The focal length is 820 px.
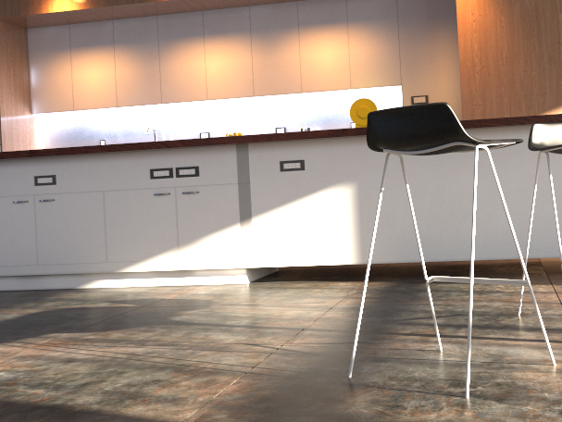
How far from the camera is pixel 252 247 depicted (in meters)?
5.34

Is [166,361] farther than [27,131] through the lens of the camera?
No

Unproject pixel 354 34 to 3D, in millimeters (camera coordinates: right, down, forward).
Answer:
(700, -1692, 7788)

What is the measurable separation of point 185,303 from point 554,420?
2896mm

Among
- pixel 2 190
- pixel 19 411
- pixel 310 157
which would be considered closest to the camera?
pixel 19 411

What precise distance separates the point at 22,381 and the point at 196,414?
849 mm

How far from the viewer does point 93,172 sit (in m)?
5.62

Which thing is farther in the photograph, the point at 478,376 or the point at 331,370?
the point at 331,370

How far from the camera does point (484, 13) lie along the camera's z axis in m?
6.93

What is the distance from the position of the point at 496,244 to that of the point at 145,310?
212cm

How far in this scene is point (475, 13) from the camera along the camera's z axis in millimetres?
6948

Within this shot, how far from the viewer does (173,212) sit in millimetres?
5477

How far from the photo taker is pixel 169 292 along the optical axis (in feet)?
16.9

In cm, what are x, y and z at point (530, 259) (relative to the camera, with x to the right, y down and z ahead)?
(182, 35, 590)

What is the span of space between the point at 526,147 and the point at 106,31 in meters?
5.07

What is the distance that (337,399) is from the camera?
2318 mm

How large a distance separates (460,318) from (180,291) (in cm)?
220

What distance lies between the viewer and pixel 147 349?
3276 millimetres

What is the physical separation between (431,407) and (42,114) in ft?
24.2

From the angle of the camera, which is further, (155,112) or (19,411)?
(155,112)

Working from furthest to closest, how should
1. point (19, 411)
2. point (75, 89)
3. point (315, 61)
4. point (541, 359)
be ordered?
point (75, 89)
point (315, 61)
point (541, 359)
point (19, 411)

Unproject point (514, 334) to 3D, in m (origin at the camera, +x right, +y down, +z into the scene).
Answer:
(0.89, 0.47, 3.10)

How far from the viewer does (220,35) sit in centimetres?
814
